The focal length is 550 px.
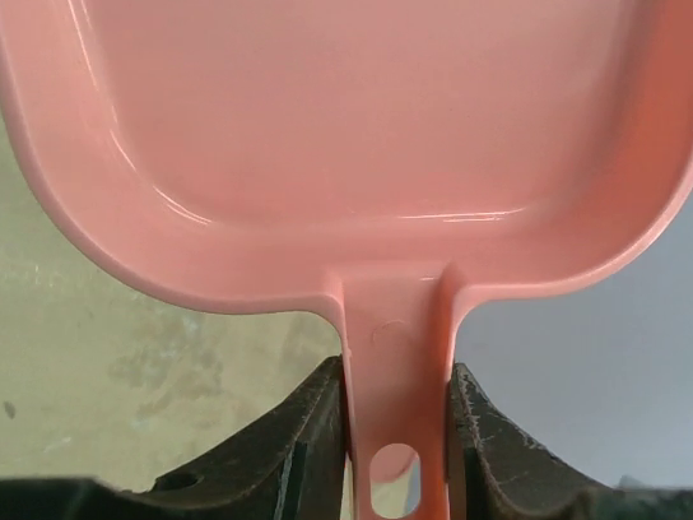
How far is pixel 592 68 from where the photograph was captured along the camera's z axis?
0.132 m

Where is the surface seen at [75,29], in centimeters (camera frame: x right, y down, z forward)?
(-5.9, -5.0, 13.1)

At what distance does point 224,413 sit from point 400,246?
527 mm

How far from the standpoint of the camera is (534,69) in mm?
135

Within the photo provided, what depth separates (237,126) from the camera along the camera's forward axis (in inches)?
5.61

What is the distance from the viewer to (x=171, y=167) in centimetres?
14.5

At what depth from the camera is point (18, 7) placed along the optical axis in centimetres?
11.4

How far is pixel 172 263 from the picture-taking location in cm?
13.2

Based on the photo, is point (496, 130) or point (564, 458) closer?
point (496, 130)

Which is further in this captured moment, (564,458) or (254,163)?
(564,458)

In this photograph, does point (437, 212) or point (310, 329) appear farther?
point (310, 329)

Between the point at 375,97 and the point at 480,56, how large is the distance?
29 millimetres

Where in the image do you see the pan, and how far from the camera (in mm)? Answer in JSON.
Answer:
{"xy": [349, 107], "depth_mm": 141}

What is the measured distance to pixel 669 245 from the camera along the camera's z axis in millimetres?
844

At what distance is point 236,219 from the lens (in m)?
0.149

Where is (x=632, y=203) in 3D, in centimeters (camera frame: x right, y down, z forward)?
(6.8, -1.4, 12.3)

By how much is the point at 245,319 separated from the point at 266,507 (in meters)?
0.580
